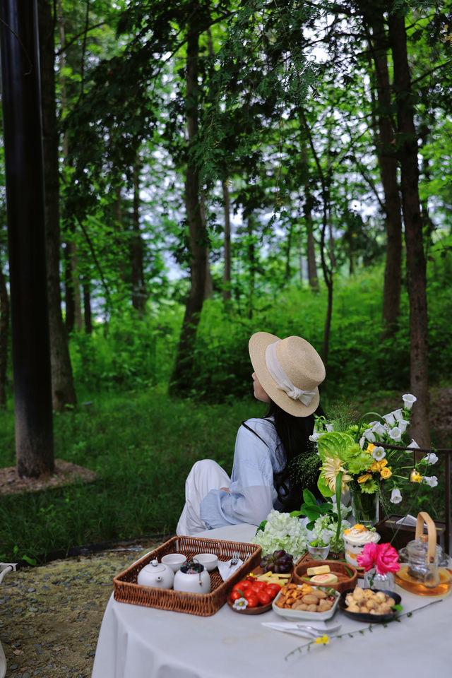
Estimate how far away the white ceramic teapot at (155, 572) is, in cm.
186.9
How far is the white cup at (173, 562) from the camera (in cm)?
205.2
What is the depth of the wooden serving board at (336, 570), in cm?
188.7
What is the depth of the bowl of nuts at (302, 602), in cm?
168.7
